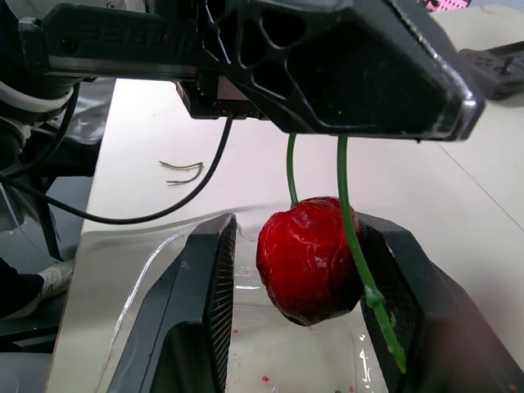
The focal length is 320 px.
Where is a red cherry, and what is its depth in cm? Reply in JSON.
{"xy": [306, 268], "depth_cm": 6.8}
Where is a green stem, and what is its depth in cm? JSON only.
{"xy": [375, 300], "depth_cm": 6.1}
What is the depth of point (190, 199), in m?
0.318
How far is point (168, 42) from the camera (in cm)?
9.3
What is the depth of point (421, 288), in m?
0.061
